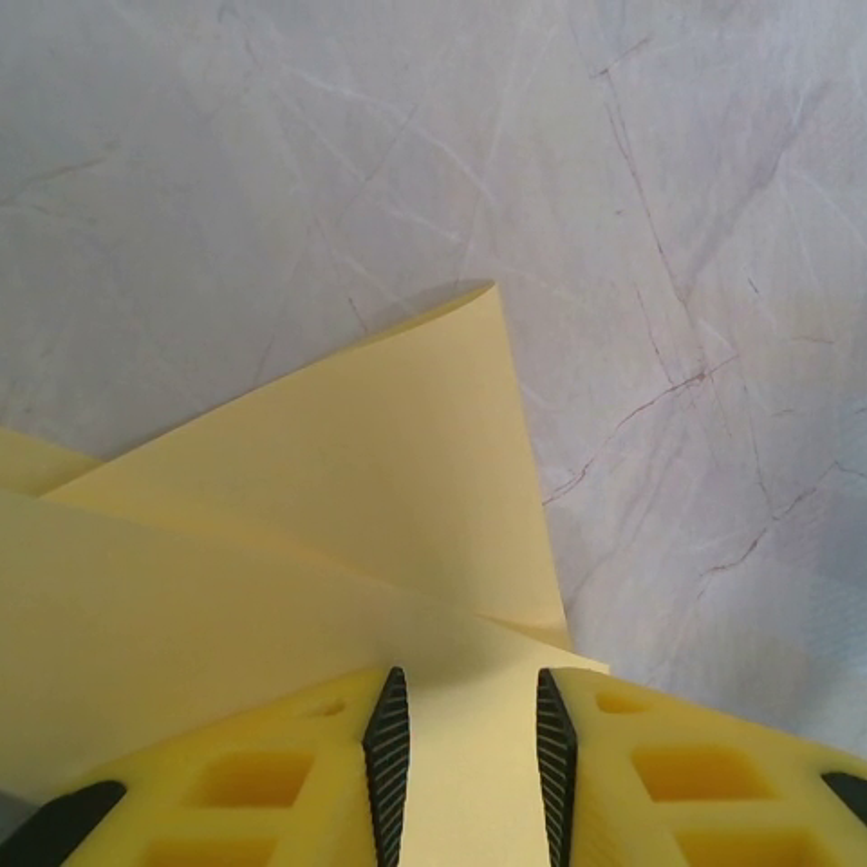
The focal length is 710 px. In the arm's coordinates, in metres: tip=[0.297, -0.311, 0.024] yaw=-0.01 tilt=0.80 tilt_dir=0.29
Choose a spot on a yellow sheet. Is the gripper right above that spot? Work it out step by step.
Yellow sheet: at (69, 636)
Where the gripper would land: (428, 679)
Gap right in the image: about -0.042 m
Gap up in the image: about 0.024 m
Image right, in the arm's axes = (cos(yaw), sin(yaw)) = (cos(-0.01), sin(-0.01)) = (1.000, -0.010)
Image up, in the arm's axes = (-sin(yaw), cos(yaw)) = (0.010, 1.000)
Move = gap right * image right + gap up * image up = -0.042 * (1.000, -0.010) + 0.024 * (0.010, 1.000) = (-0.042, 0.024) m
New position = tip + move = (0.297, -0.311) + (-0.042, 0.024) = (0.255, -0.287) m
Length of the move = sqrt((-0.042)^2 + 0.024^2) = 0.048 m
Lined up (within 0.02 m)? 0.048 >= 0.02, so no
